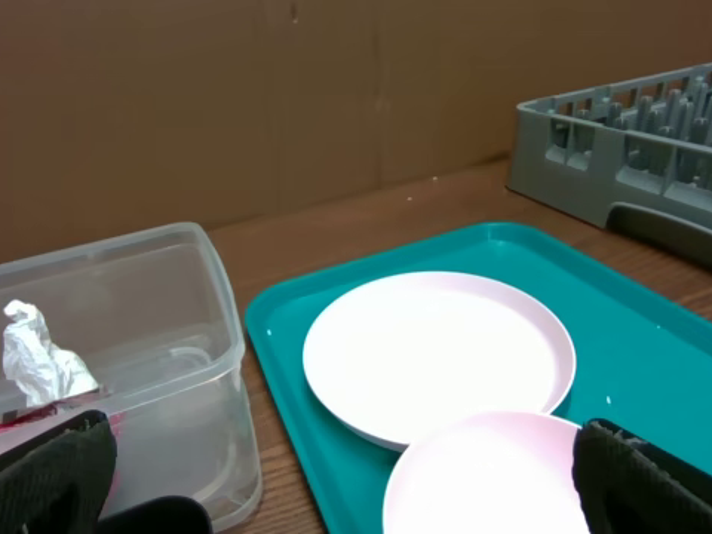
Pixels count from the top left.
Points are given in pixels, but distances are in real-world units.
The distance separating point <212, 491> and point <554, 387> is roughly 214 mm.
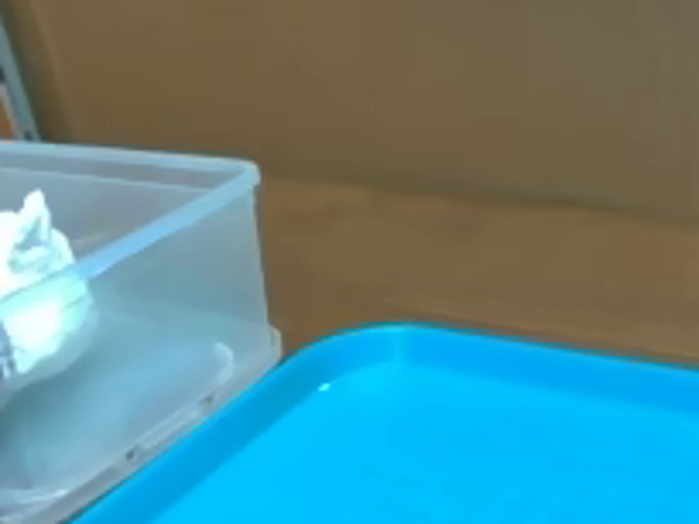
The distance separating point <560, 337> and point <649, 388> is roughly 88 mm.
